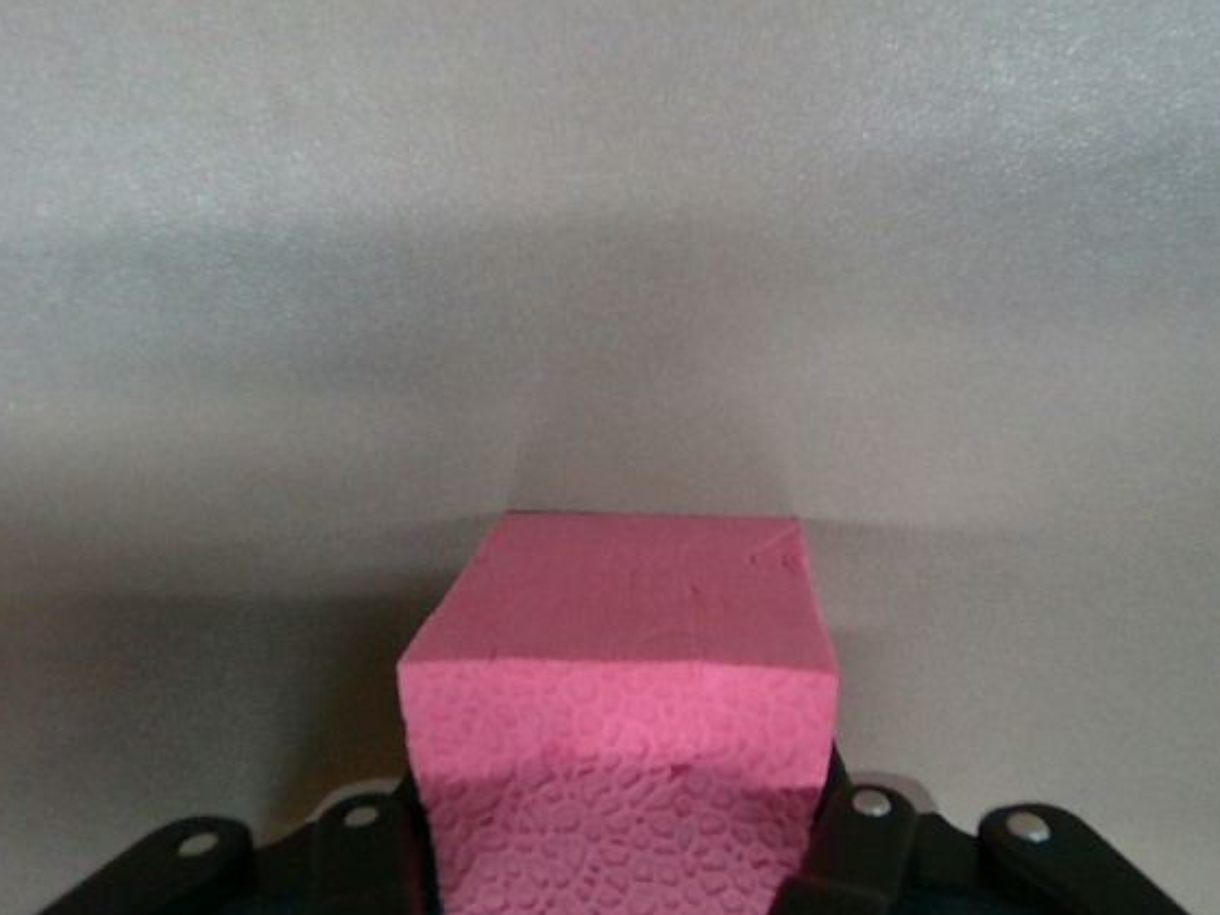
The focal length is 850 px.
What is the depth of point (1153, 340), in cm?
15.3
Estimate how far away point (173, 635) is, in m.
0.175
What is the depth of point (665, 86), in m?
0.145
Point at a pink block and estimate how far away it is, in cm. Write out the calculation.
Position in the image: (617, 687)
Endpoints: (408, 726), (831, 726)
Span in pixels = 831 - 408 = 423 px
True span ≈ 5.6 cm
Depth = focal length × true span / span in pixels = 850 × 5.6 / 423 = 11.3 cm
